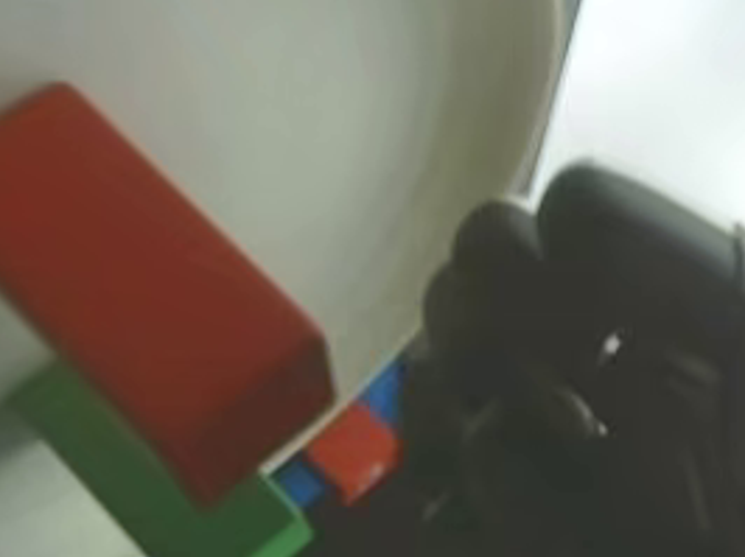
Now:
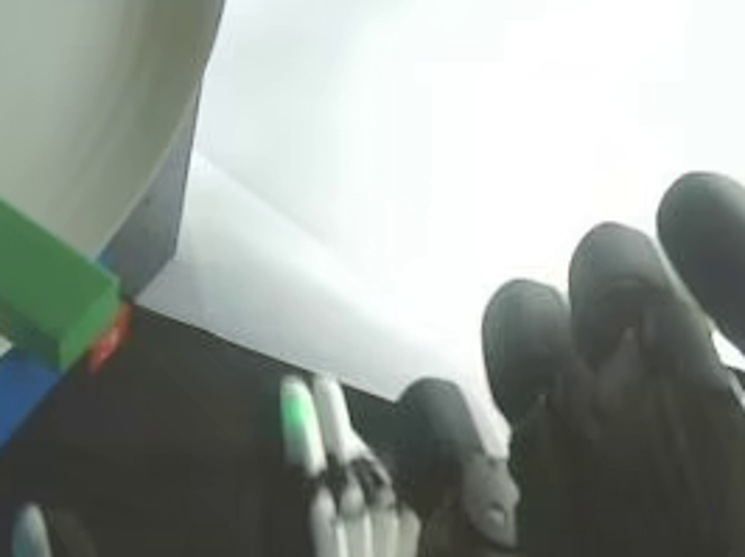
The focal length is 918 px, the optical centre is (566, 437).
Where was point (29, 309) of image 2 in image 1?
[169, 551]
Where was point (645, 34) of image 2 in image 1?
out of view
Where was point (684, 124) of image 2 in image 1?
out of view
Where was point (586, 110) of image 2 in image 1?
out of view
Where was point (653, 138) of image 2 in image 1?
out of view
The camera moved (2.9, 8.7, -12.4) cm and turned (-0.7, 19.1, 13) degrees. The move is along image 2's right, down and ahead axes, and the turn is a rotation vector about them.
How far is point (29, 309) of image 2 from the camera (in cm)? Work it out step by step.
Same point in image 1: (169, 551)
Lens distortion: small
Corrected for the turn = (169, 551) rotated by (0.7, -19.1, -13) degrees = (-222, 712)
Shift in y = 712 - 309 = 403 px
Pixels from centre = 712 - 437 = 275 px
Depth = (focal length * move down - pixels from centre * move ahead) / shift = (918 * 8.7 - 275 * (-12.4)) / 403 = (7986.6 - (-3410)) / 403 = 11396.6 / 403 = 28.3 cm
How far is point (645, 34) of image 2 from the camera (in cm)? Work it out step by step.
Same point in image 1: out of view, so can't triangulate
Estimated depth ~ 39.7 cm
